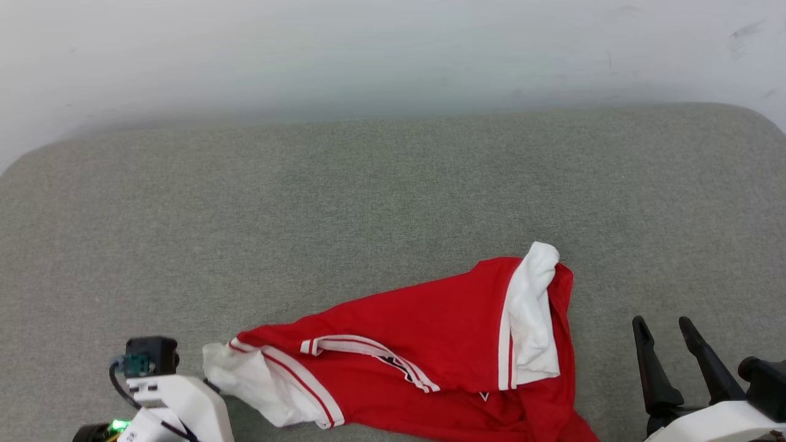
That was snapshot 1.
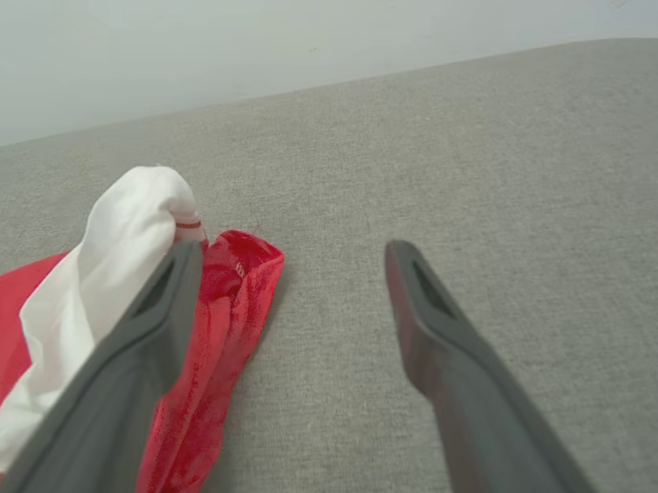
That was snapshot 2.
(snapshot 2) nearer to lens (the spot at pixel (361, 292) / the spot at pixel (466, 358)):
The spot at pixel (466, 358).
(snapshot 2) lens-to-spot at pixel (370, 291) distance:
9.9 inches.
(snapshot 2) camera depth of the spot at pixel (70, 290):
7.0 inches.
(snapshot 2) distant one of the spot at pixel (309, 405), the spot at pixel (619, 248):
The spot at pixel (619, 248).
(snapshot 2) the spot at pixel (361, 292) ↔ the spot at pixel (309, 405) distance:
2.6 inches.
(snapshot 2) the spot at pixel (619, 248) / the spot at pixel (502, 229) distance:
2.3 inches.
